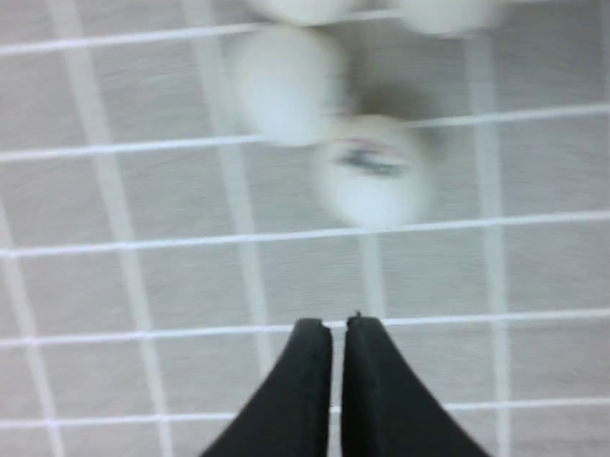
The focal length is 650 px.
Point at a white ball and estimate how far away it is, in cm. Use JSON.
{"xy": [372, 162], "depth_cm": 20.8}
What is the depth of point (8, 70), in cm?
23.7
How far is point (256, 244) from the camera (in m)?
0.252
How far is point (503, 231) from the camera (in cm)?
24.8
